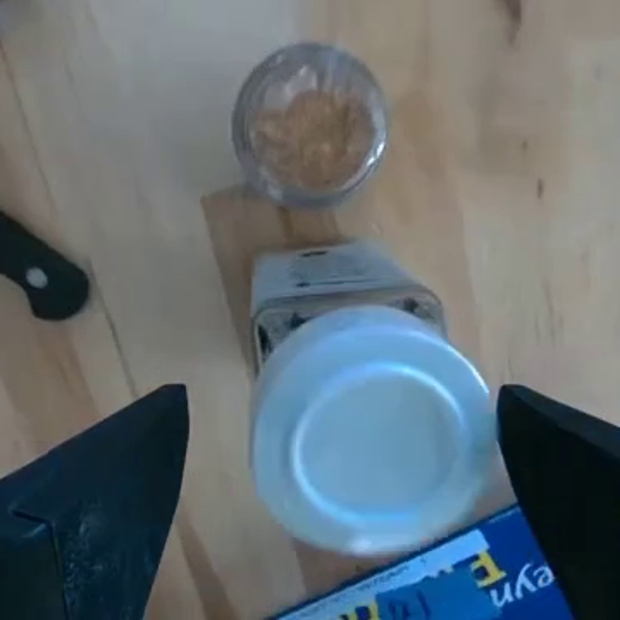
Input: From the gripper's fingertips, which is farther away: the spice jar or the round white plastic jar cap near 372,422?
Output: the spice jar
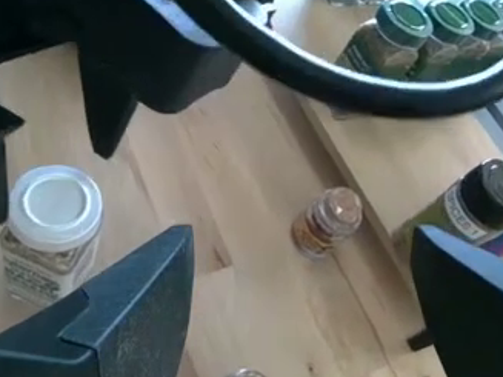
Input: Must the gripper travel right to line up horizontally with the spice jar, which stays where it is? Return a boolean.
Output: true
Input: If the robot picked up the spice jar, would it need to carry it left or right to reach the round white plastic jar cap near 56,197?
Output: left
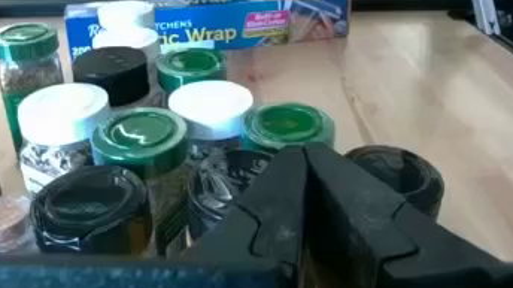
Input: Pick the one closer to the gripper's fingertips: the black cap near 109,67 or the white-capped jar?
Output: the white-capped jar
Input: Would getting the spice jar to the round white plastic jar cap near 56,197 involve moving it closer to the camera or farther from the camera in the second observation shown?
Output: closer
